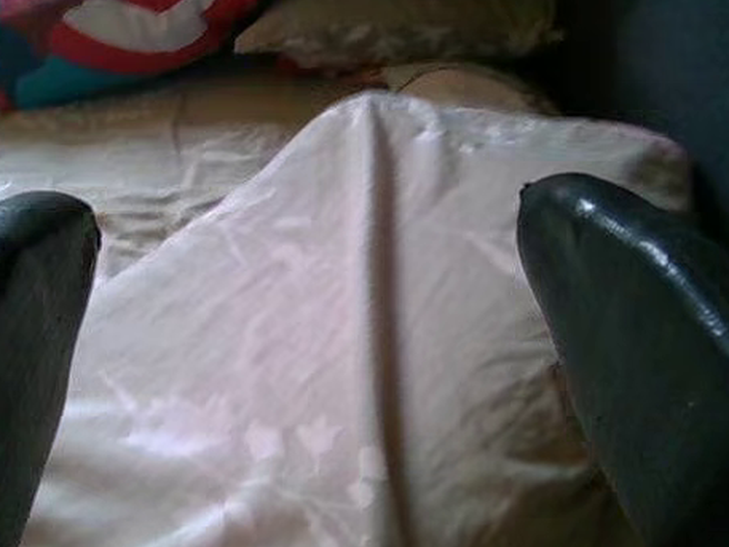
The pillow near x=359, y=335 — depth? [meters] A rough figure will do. 0.39
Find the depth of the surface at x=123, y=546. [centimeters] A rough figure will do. 29
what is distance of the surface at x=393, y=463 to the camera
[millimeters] 311
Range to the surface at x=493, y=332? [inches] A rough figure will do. 15
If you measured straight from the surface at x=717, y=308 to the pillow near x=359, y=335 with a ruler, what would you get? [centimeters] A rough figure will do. 33
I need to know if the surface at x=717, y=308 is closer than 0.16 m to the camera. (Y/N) Y
